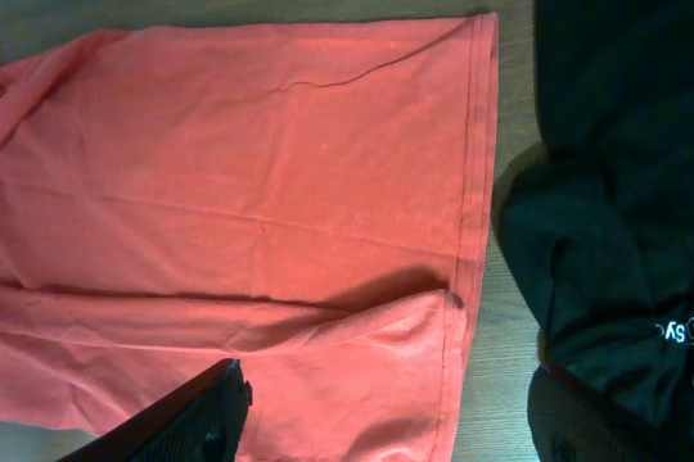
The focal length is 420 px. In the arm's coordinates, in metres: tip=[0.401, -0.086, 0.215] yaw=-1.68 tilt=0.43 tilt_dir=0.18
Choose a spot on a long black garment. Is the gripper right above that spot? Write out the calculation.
Long black garment: pixel (652, 222)
Spot straight below the gripper: (425, 270)
Error right in the picture ~ 0.150 m
Error up in the picture ~ 0.038 m
Picture right, in the arm's axes = (cos(yaw), sin(yaw)) = (cos(-1.68), sin(-1.68)) = (-0.109, -0.994)
Picture up, in the arm's axes = (-sin(yaw), cos(yaw)) = (0.994, -0.109)
Move = error right * picture right + error up * picture up = 0.150 * (-0.109, -0.994) + 0.038 * (0.994, -0.109) = (0.021, -0.153) m
New position = tip + move = (0.401, -0.086) + (0.021, -0.153) = (0.422, -0.239) m
Length of the move = sqrt(0.021**2 + (-0.153)**2) = 0.154 m
Lined up (within 0.02 m)? 0.154 >= 0.02, so no
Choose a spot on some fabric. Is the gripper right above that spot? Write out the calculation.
Fabric: pixel (238, 171)
Spot straight below the gripper: (425, 270)
Error right in the picture ~ -0.150 m
Error up in the picture ~ 0.075 m
Picture right, in the arm's axes = (cos(yaw), sin(yaw)) = (cos(-1.68), sin(-1.68)) = (-0.109, -0.994)
Picture up, in the arm's axes = (-sin(yaw), cos(yaw)) = (0.994, -0.109)
Move = error right * picture right + error up * picture up = -0.150 * (-0.109, -0.994) + 0.075 * (0.994, -0.109) = (0.091, 0.141) m
New position = tip + move = (0.401, -0.086) + (0.091, 0.141) = (0.492, 0.055) m
Length of the move = sqrt(0.091**2 + 0.141**2) = 0.168 m
Lined up (within 0.02 m)? 0.168 >= 0.02, so no
